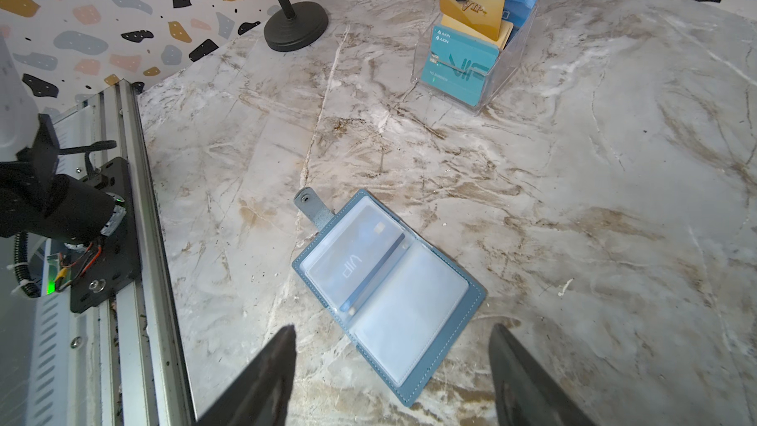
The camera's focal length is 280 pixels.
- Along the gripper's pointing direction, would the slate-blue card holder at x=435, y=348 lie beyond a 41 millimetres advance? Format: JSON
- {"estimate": true}
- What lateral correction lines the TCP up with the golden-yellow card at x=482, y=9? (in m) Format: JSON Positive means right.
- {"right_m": 0.102}
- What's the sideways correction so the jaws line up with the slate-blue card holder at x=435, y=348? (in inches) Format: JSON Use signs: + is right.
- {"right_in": 1.4}
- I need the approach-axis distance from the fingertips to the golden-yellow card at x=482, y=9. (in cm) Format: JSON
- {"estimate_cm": 28.4}
